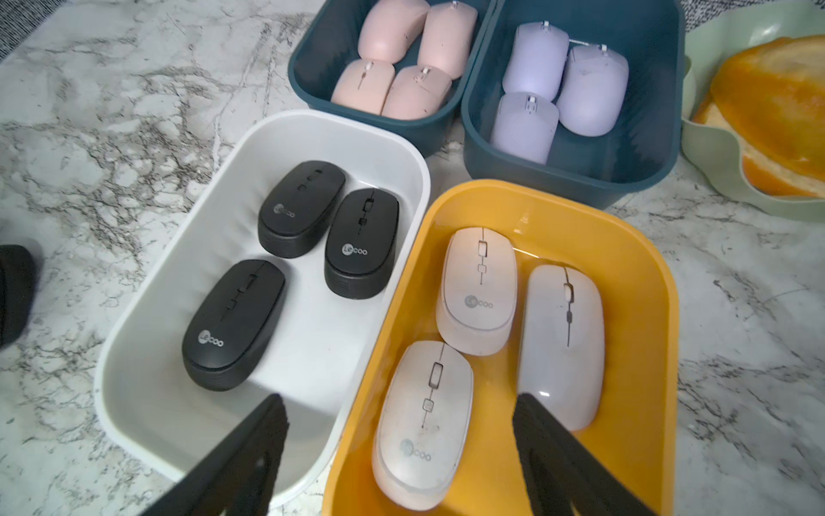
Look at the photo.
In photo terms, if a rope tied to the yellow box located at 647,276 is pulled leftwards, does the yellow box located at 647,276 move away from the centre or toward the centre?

toward the centre

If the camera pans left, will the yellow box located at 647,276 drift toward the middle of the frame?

no

